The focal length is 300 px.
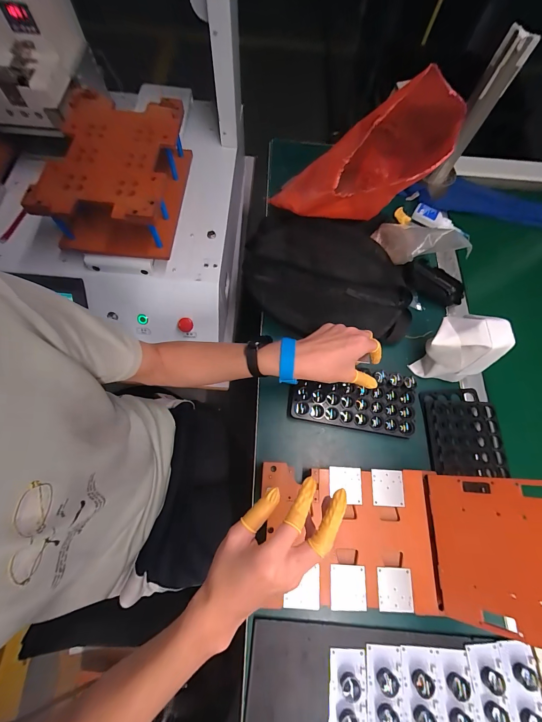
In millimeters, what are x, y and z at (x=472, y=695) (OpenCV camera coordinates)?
(249, 414, 367)

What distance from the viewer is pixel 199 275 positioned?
57.5cm

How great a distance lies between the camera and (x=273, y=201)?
1.940 ft

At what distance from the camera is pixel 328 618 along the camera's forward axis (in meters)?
0.392

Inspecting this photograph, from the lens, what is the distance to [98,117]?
1.628ft

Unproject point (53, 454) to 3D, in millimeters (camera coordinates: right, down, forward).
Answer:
(-197, 85, 269)

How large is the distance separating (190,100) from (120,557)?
0.978 meters

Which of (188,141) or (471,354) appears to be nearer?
(471,354)

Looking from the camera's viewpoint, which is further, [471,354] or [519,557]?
[471,354]

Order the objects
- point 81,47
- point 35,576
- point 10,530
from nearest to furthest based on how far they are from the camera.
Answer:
1. point 10,530
2. point 35,576
3. point 81,47

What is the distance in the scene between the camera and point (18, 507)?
0.787 feet

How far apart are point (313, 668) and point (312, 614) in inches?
2.04

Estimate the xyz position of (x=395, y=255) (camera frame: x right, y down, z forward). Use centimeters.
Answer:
(22.9, -19.5, 54.9)

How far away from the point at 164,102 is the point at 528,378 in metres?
1.063

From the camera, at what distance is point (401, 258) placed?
0.538 m

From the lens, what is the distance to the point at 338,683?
364 millimetres

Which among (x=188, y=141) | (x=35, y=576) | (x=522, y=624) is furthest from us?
(x=188, y=141)

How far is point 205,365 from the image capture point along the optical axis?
428mm

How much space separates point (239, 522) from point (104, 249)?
49.5 centimetres

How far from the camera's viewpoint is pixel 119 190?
45.3 centimetres

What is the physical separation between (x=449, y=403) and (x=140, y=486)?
0.505 meters

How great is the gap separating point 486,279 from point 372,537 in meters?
0.810

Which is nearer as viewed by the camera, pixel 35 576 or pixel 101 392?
pixel 35 576
